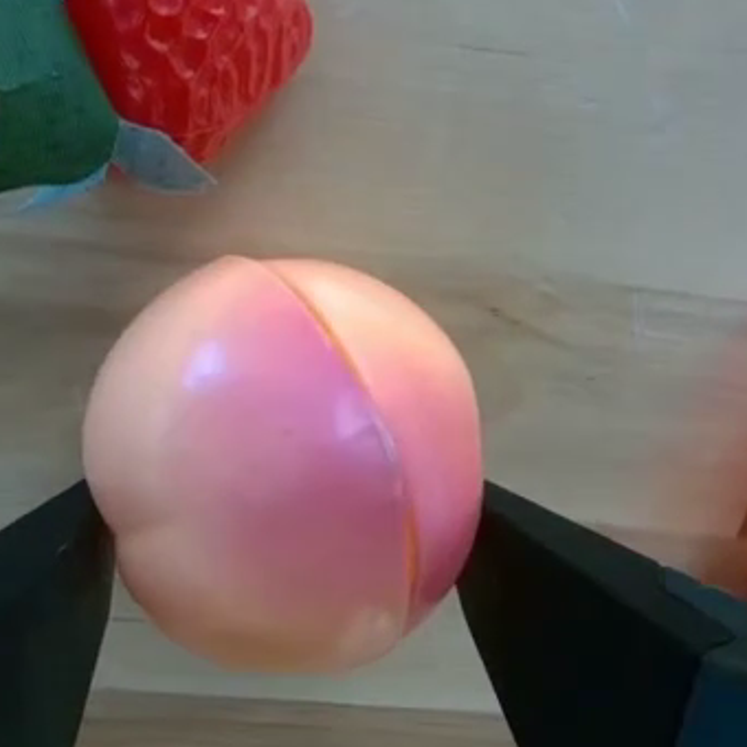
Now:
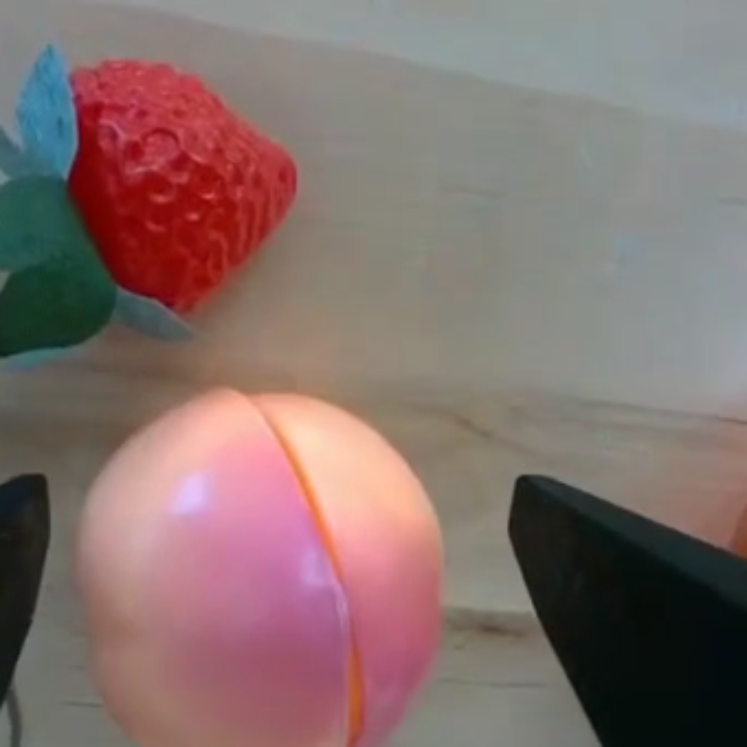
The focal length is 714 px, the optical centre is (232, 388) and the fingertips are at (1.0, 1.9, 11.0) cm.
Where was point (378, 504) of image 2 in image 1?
[413, 354]
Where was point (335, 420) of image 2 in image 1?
[357, 280]
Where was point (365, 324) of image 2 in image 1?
[387, 197]
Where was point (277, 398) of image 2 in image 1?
[294, 262]
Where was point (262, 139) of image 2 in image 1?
out of view
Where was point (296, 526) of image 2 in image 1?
[327, 377]
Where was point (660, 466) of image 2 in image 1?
[699, 359]
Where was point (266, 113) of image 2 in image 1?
out of view
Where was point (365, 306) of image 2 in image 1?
[387, 177]
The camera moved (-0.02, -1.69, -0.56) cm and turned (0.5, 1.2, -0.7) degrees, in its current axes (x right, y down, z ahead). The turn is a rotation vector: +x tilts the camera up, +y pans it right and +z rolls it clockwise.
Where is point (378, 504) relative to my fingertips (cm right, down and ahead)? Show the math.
In image 1: (413, 354)
Lens distortion: small
With the camera's turn undone = (413, 354) rotated by (-0.5, -1.2, 0.7) degrees = (397, 363)
Shift in y = 363 - 504 = -141 px
Pixels from centre = 363 - 388 = -25 px
Depth = (focal length · move down - pixels from centre · move ahead) / shift = (714 · (-1.69) - (-25) · (-0.56)) / (-141) = (-1206.66 - 14) / (-141) = -1220.66 / (-141) = 8.7 cm
Right of the camera = (x - centre x) · depth / focal length = (378 - 232) · 8.7 / 714 = 1.8 cm
Down from the camera = (y - centre y) · depth / focal length = (504 - 388) · 8.7 / 714 = 1.4 cm
Offset = (right, down, depth) - fingertips = (1.8, 1.4, 8.7) - (1.0, 1.9, 11.0) = (0.8, -0.5, -2.3) cm
Between the fingers? maybe
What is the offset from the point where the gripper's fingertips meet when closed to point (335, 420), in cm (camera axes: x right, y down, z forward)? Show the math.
In image 1: (357, 280)
Lens distortion: small
With the camera's turn undone = (357, 280) rotated by (-0.5, -1.2, 0.7) degrees = (343, 288)
Shift in y = 288 - 420 = -132 px
Pixels from centre = 288 - 388 = -100 px
Depth = (focal length · move down - pixels from centre · move ahead) / shift = (714 · (-1.69) - (-100) · (-0.56)) / (-132) = (-1206.66 - 56) / (-132) = -1262.66 / (-132) = 9.6 cm
Right of the camera = (x - centre x) · depth / focal length = (335 - 232) · 9.6 / 714 = 1.4 cm
Down from the camera = (y - centre y) · depth / focal length = (420 - 388) · 9.6 / 714 = 0.4 cm
Offset = (right, down, depth) - fingertips = (1.4, 0.4, 9.6) - (1.0, 1.9, 11.0) = (0.4, -1.5, -1.4) cm
Between the fingers? no
